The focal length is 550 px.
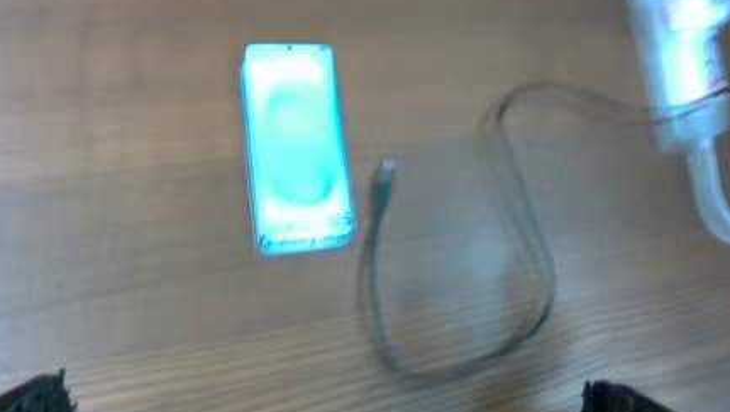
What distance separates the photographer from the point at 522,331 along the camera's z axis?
1.529 feet

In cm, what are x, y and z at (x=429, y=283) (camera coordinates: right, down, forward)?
(5.0, 6.2, 43.8)

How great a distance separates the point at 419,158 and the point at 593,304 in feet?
0.693

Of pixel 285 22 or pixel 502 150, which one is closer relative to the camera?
pixel 285 22

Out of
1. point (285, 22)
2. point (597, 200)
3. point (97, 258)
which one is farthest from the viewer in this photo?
point (597, 200)

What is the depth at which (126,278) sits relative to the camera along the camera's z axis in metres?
0.350

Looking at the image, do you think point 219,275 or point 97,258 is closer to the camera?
point 97,258

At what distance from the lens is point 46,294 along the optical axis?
1.083ft

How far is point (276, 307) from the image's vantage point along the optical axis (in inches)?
15.23

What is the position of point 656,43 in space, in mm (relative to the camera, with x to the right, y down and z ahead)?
(297, -166, 576)

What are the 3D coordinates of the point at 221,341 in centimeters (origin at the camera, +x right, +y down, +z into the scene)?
(-9.8, 9.2, 36.8)

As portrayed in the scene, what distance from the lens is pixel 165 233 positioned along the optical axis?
364 mm

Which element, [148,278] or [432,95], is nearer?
[148,278]

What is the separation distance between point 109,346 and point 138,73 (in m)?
0.184

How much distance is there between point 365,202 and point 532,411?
0.736ft

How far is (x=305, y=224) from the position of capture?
1.314 feet

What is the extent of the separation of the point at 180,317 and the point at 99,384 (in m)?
0.063

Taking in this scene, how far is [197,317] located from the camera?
364mm

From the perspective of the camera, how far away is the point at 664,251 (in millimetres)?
545

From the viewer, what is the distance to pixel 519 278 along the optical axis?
472mm

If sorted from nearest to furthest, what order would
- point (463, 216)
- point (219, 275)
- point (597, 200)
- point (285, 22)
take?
point (219, 275)
point (285, 22)
point (463, 216)
point (597, 200)

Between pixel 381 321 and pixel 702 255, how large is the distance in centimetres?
36.0

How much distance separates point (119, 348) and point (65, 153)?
13.1 centimetres
